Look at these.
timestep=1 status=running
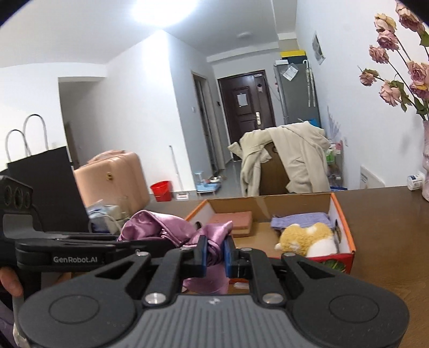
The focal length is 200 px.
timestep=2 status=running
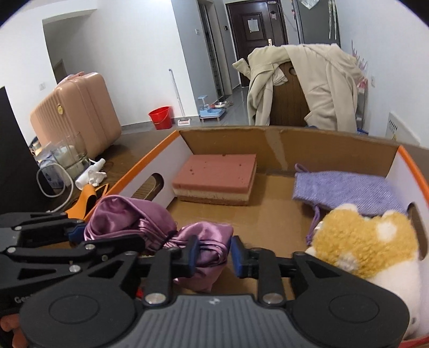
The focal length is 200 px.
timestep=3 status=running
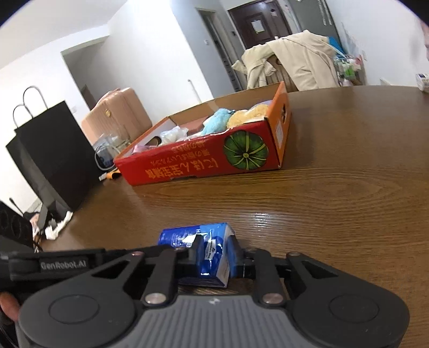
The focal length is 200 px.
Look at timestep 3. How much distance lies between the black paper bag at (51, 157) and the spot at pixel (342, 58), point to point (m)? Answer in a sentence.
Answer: The Euclidean distance from the black paper bag at (51, 157) to the spot at pixel (342, 58) measures 2.13 metres.
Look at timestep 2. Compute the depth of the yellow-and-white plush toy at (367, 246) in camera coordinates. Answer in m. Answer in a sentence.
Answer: The picture puts the yellow-and-white plush toy at (367, 246) at a depth of 0.11 metres.
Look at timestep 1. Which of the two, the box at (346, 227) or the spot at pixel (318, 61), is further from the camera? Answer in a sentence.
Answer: Between the box at (346, 227) and the spot at pixel (318, 61), the object deeper in the scene is the spot at pixel (318, 61).
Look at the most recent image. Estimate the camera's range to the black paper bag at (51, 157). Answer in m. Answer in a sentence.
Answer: Looking through the camera, the black paper bag at (51, 157) is about 0.44 metres away.
